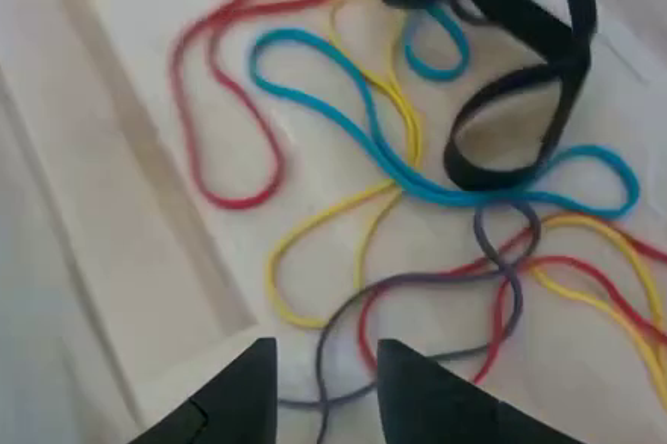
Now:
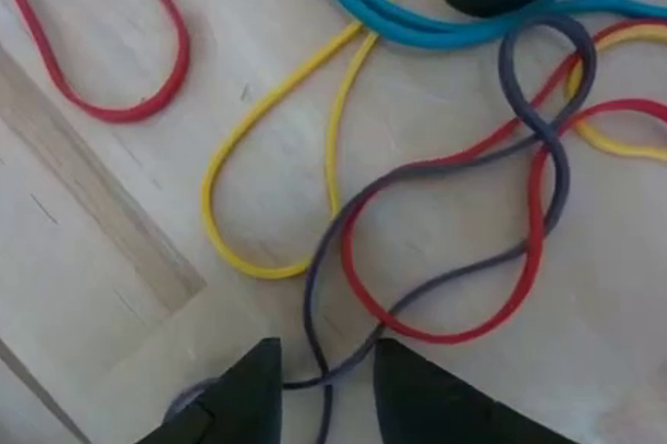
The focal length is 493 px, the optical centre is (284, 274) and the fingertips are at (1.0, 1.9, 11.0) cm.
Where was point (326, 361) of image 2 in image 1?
[326, 390]
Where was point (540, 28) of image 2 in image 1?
[508, 206]
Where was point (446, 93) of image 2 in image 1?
[442, 233]
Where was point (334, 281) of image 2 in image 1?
[345, 340]
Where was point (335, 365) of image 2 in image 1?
[333, 397]
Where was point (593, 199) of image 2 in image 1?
[542, 324]
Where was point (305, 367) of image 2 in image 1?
[311, 393]
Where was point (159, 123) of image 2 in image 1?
[251, 213]
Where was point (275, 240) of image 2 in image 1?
[309, 302]
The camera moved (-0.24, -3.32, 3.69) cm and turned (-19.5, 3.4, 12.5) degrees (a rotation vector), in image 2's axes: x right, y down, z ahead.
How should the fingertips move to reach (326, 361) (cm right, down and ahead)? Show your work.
Match in image 1: (326, 390)
Lens distortion: small
Without the rotation = (326, 390) rotated by (19.5, -3.4, -12.5) degrees = (302, 213)
Shift in y = 213 − 361 = -148 px
Pixels from centre = 213 − 274 = -61 px
Depth = (focal length × move down − pixels from centre × move ahead) ÷ shift = (493 × (-3.32) − (-61) × 3.69) ÷ (-148) = (-1636.76 − (-225.09)) ÷ (-148) = -1411.67 ÷ (-148) = 9.5 cm
Right of the camera = (x − centre x) × depth ÷ focal length = (326 − 284) × 9.5 ÷ 493 = 0.8 cm
Down from the camera = (y − centre y) × depth ÷ focal length = (361 − 274) × 9.5 ÷ 493 = 1.7 cm
From the fingertips = (right, down, depth) − fingertips = (0.8, 1.7, 9.5) − (1.0, 1.9, 11.0) = (-0.2, -0.2, -1.5) cm
Between the fingers? yes
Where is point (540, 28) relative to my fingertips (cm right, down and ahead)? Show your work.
Match in image 1: (508, 206)
Lens distortion: small
Without the rotation = (508, 206) rotated by (19.5, -3.4, -12.5) degrees = (459, -27)
Shift in x = 459 − 540 = -81 px
Pixels from centre = 459 − 284 = 175 px
Depth = (focal length × move right − pixels from centre × move ahead) ÷ shift = (493 × (-0.24) − 175 × 3.69) ÷ (-81) = (-118.32 − 645.75) ÷ (-81) = -764.07 ÷ (-81) = 9.4 cm
Right of the camera = (x − centre x) × depth ÷ focal length = (540 − 284) × 9.4 ÷ 493 = 4.9 cm
Down from the camera = (y − centre y) × depth ÷ focal length = (28 − 274) × 9.4 ÷ 493 = -4.7 cm
From the fingertips = (right, down, depth) − fingertips = (4.9, -4.7, 9.4) − (1.0, 1.9, 11.0) = (3.9, -6.6, -1.6) cm
Between the fingers? no
